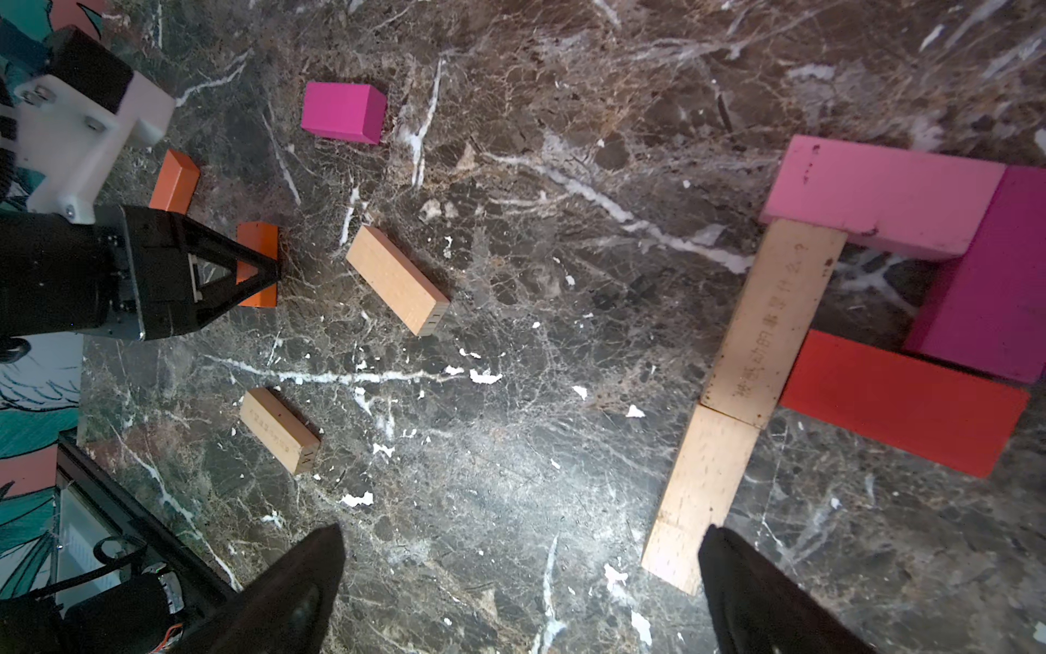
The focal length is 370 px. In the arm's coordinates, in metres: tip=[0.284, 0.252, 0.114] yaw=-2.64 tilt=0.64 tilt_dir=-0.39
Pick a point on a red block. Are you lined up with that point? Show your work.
Red block: pixel (906, 403)
Spot straight below the gripper: (604, 447)
Error right in the picture ≈ 0.109 m
Error up in the picture ≈ 0.030 m
Picture right, in the arm's axes = (cos(yaw), sin(yaw)) = (cos(-2.64), sin(-2.64)) = (-0.877, -0.481)
Picture up, in the arm's axes = (-sin(yaw), cos(yaw)) = (0.481, -0.877)
Move = error right × picture right + error up × picture up = 0.109 × (-0.877, -0.481) + 0.030 × (0.481, -0.877) = (-0.081, -0.079) m
Goal = tip + move = (0.284, 0.252) + (-0.081, -0.079) = (0.203, 0.173) m
Length of the move = √((-0.081)² + (-0.079)²) = 0.113 m
Lined up (within 0.02 m)? 0.113 ≥ 0.02, so no
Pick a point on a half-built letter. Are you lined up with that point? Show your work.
Half-built letter: pixel (776, 322)
Spot straight below the gripper: (604, 447)
Error right in the picture ≈ 0.072 m
Error up in the picture ≈ 0.058 m
Picture right, in the arm's axes = (cos(yaw), sin(yaw)) = (cos(-2.64), sin(-2.64)) = (-0.877, -0.481)
Picture up, in the arm's axes = (-sin(yaw), cos(yaw)) = (0.481, -0.877)
Move = error right × picture right + error up × picture up = 0.072 × (-0.877, -0.481) + 0.058 × (0.481, -0.877) = (-0.035, -0.085) m
Goal = tip + move = (0.284, 0.252) + (-0.035, -0.085) = (0.249, 0.167) m
Length of the move = √((-0.035)² + (-0.085)²) = 0.092 m
Lined up (within 0.02 m)? 0.092 ≥ 0.02, so no
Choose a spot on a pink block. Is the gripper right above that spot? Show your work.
Pink block: pixel (883, 193)
Spot straight below the gripper: (604, 447)
Error right in the picture ≈ 0.103 m
Error up in the picture ≈ 0.100 m
Picture right, in the arm's axes = (cos(yaw), sin(yaw)) = (cos(-2.64), sin(-2.64)) = (-0.877, -0.481)
Picture up, in the arm's axes = (-sin(yaw), cos(yaw)) = (0.481, -0.877)
Move = error right × picture right + error up × picture up = 0.103 × (-0.877, -0.481) + 0.100 × (0.481, -0.877) = (-0.042, -0.137) m
Goal = tip + move = (0.284, 0.252) + (-0.042, -0.137) = (0.242, 0.115) m
Length of the move = √((-0.042)² + (-0.137)²) = 0.143 m
Lined up (within 0.02 m)? 0.143 ≥ 0.02, so no
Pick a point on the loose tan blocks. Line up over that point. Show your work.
Loose tan blocks: pixel (396, 278)
Spot straight below the gripper: (604, 447)
Error right in the picture ≈ -0.121 m
Error up in the picture ≈ 0.086 m
Picture right, in the arm's axes = (cos(yaw), sin(yaw)) = (cos(-2.64), sin(-2.64)) = (-0.877, -0.481)
Picture up, in the arm's axes = (-sin(yaw), cos(yaw)) = (0.481, -0.877)
Move = error right × picture right + error up × picture up = -0.121 × (-0.877, -0.481) + 0.086 × (0.481, -0.877) = (0.147, -0.017) m
Goal = tip + move = (0.284, 0.252) + (0.147, -0.017) = (0.431, 0.235) m
Length of the move = √(0.147² + (-0.017)²) = 0.148 m
Already lined up (within 0.02 m)? 0.148 ≥ 0.02, so no
